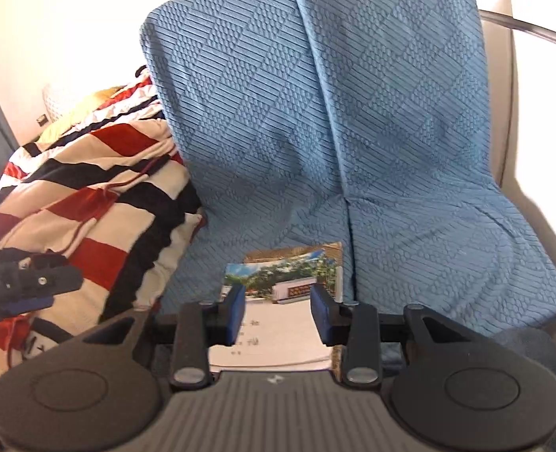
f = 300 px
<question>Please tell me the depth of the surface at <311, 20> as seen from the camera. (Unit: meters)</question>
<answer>0.433 meters, roughly.</answer>
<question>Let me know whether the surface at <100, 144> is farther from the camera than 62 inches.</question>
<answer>no</answer>
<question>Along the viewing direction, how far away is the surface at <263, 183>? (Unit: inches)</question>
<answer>Maybe 25.8 inches.</answer>
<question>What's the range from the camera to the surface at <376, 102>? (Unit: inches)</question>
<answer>Maybe 20.2 inches.</answer>
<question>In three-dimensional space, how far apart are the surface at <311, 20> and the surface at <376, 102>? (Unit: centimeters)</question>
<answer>It's about 20.1 centimeters.</answer>
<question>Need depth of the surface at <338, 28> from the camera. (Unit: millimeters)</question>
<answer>Looks like 435 millimeters.</answer>
